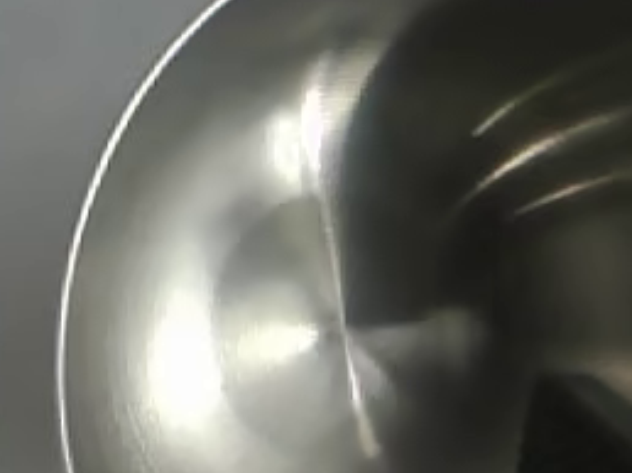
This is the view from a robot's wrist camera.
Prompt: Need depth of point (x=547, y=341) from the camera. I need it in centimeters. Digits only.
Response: 40.7

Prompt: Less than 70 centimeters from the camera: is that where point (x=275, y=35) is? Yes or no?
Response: Yes.

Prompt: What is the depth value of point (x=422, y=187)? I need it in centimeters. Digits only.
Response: 40.3

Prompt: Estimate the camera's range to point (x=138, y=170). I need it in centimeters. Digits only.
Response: 37.0

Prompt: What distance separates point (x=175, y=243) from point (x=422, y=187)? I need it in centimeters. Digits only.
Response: 8.2

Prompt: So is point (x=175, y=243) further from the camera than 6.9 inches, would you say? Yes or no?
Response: Yes.

